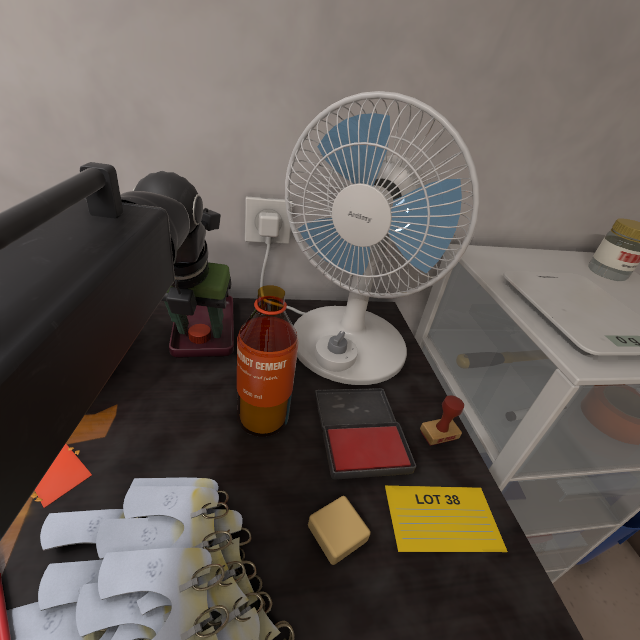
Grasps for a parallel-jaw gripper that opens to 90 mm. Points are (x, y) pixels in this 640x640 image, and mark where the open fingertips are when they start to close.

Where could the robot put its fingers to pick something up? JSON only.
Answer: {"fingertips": [[233, 314], [304, 322]]}

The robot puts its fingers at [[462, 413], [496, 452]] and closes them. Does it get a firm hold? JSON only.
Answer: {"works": false, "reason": "finger_hits_object"}

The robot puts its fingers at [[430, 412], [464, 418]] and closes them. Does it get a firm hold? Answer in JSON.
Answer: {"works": true}

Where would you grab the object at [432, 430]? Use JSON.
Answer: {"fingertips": [[432, 416], [463, 415]]}

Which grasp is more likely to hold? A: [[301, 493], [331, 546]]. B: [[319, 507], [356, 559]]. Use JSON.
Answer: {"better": "B", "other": "finger_hits_object"}

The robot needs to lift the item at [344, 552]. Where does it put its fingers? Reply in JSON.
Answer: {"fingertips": [[310, 550], [363, 514]]}

